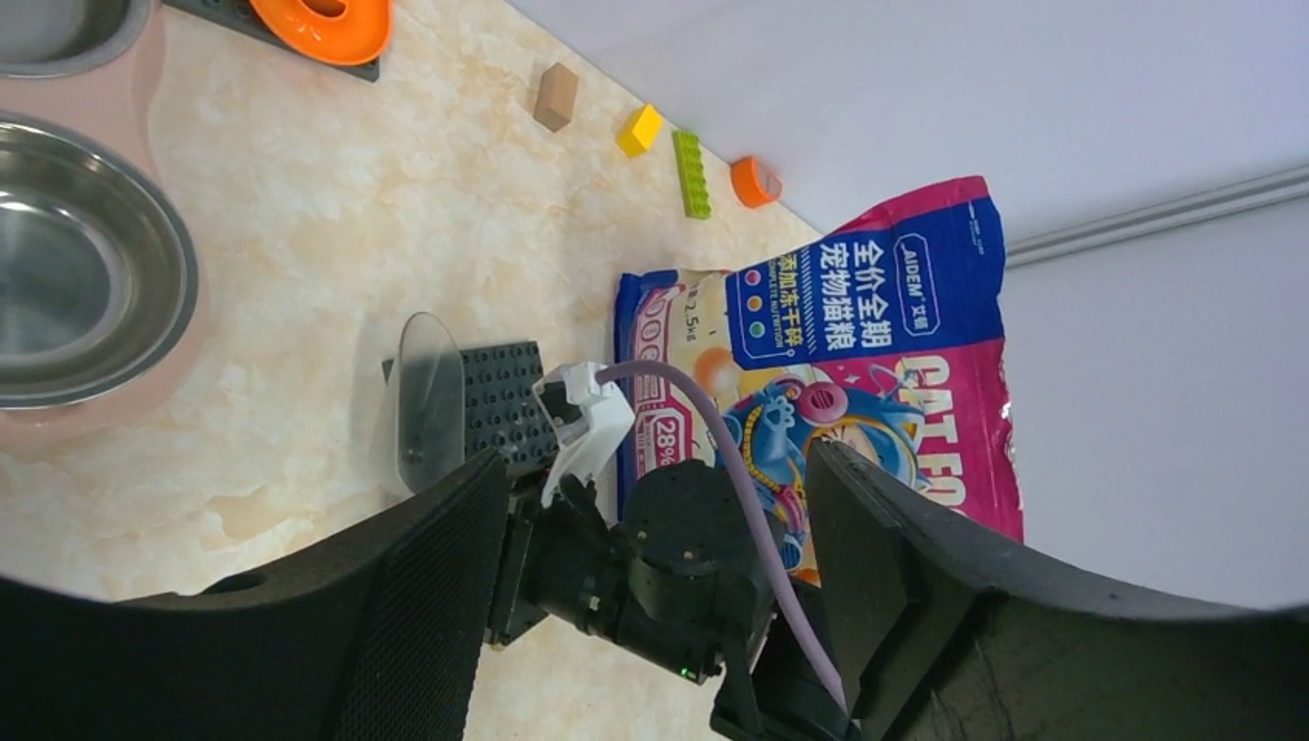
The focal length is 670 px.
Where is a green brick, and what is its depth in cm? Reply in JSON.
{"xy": [684, 139], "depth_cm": 73.1}
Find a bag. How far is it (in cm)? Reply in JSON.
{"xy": [838, 340], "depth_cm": 47.2}
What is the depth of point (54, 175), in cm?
31.6
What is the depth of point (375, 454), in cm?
44.3
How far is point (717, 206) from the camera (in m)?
0.773
